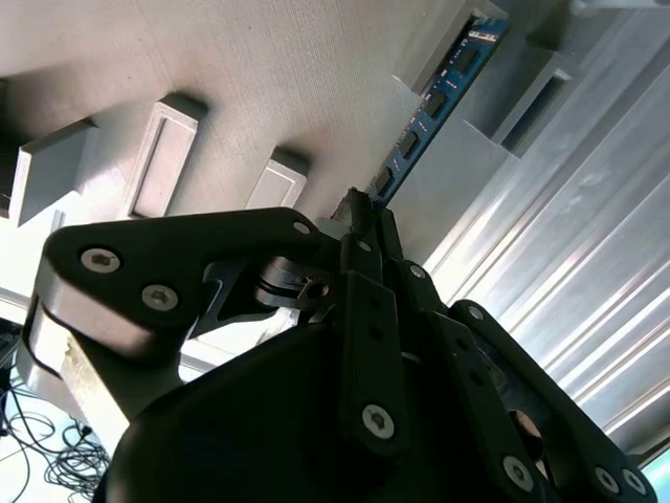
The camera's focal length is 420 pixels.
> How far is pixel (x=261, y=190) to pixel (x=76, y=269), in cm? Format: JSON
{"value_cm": 10.8}
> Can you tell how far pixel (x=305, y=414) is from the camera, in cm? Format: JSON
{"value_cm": 7.0}
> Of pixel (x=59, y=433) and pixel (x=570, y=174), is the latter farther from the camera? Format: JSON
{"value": false}
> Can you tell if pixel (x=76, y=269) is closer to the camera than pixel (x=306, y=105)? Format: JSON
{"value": true}
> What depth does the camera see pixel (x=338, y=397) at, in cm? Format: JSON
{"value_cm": 7.1}
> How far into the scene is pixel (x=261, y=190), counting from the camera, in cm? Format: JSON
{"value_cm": 17.6}
